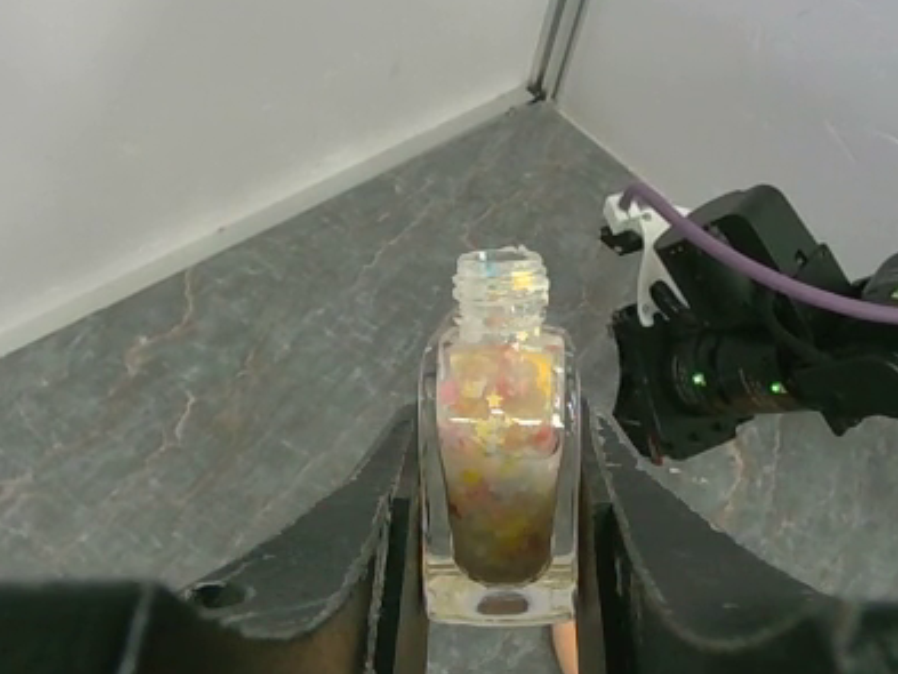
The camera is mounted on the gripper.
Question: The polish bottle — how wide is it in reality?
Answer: 20 mm.

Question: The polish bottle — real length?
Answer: 49 mm.

